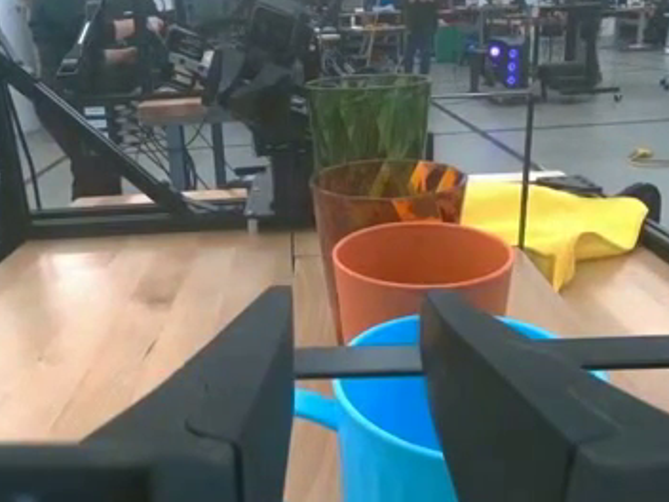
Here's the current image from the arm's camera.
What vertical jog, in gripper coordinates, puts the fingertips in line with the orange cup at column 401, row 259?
down: 76 mm
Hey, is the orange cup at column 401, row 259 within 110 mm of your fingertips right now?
no
